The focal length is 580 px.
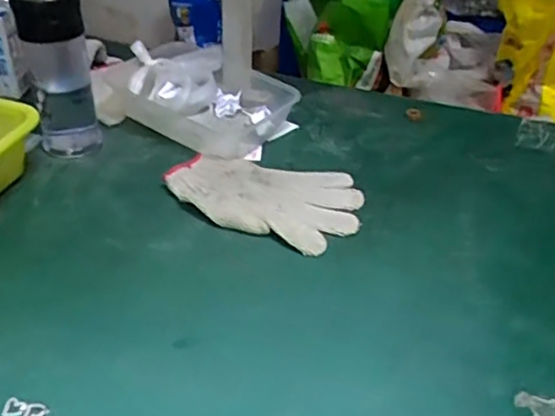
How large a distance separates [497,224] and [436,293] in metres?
0.141

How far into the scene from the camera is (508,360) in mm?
460

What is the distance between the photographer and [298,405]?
428 mm

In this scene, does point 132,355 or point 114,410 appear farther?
point 132,355

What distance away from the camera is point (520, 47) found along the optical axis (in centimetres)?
155.6

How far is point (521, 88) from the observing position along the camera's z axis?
1691 mm

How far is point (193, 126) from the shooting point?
68.6 centimetres

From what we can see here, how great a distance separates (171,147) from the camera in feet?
2.338

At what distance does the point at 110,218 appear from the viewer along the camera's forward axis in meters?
0.595

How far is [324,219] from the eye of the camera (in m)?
0.585

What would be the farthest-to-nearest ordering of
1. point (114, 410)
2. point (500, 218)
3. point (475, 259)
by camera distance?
point (500, 218) > point (475, 259) > point (114, 410)

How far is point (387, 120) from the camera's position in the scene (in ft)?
2.537

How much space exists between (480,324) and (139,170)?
1.311 ft

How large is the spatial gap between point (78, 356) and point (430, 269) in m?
0.317

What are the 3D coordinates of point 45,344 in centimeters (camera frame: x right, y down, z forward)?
(-18.8, 11.1, 46.9)

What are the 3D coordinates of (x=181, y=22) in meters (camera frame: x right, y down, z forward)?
(-0.386, -0.746, 2.310)

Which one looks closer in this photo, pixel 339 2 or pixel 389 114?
pixel 389 114

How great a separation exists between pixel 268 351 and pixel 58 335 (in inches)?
6.84

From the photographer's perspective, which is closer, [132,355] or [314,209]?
[132,355]

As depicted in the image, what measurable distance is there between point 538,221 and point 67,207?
19.68 inches

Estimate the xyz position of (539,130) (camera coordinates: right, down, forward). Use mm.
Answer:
(346, -103, 761)

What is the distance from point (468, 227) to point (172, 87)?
0.415 meters

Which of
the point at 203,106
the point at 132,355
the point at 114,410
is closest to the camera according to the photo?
the point at 114,410
